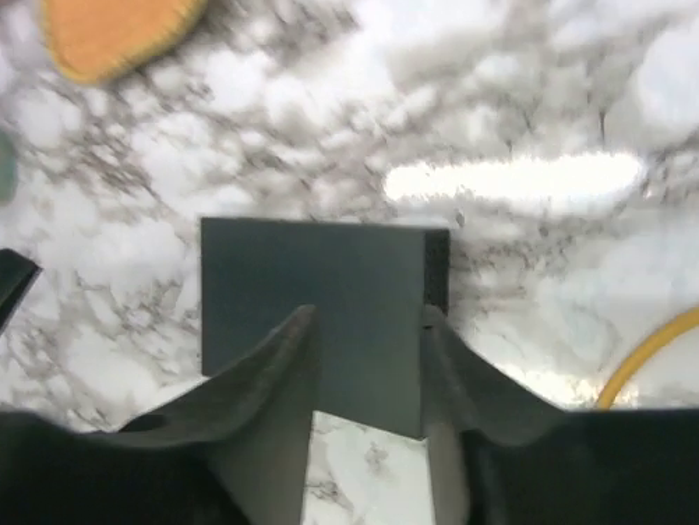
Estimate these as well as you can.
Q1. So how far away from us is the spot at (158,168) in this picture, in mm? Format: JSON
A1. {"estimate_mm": 403}

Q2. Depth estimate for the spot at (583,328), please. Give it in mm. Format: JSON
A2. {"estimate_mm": 229}

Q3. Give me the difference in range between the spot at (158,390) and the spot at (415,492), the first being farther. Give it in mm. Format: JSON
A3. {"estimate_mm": 134}

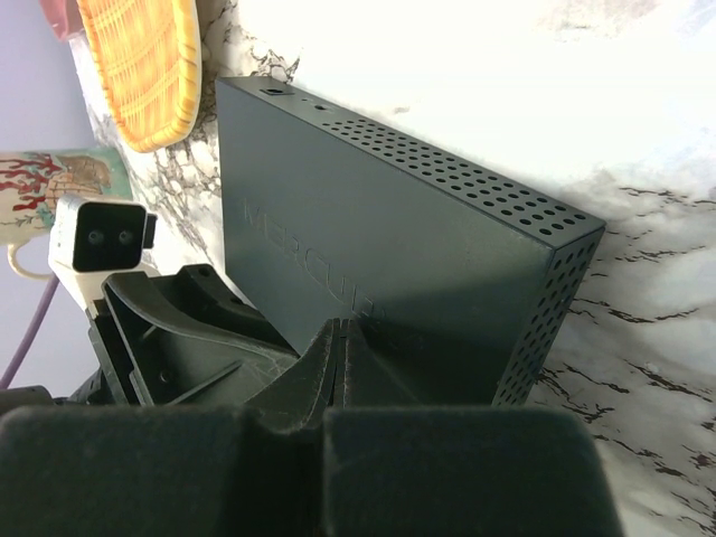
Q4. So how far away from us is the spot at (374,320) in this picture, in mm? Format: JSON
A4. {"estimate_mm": 140}

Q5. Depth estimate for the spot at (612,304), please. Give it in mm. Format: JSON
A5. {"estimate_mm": 105}

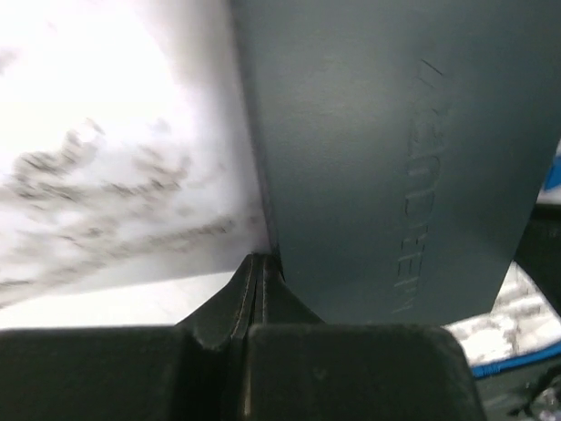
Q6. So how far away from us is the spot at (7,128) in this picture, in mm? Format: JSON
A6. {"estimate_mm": 96}

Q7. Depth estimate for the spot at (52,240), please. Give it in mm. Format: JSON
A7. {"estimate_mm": 120}

